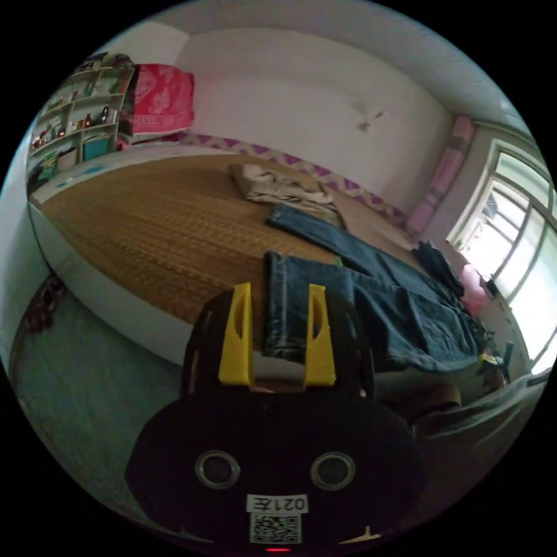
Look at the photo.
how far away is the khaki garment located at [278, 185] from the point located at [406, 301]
53.7 cm
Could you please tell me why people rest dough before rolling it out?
Resting relaxes the gluten, so the dough rolls out more easily without springing back.
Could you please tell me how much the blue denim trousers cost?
I can't tell from the photo.
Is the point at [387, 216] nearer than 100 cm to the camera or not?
No.
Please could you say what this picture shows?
It shows a gripper with yellow fingers in front of clothes laid out on a mat-covered platform in a room.
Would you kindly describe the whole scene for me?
A room is seen through a fisheye lens, with a dark gripper with two yellow fingers in the foreground. Blue denim and a beige garment lie on a wide surface covered with a tan woven mat. There are shelves holding small items on the left and a bright window on the right.
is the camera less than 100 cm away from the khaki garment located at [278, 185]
Yes.
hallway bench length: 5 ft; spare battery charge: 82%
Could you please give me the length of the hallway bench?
5 ft
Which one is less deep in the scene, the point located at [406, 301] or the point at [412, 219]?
That would be the point located at [406, 301].
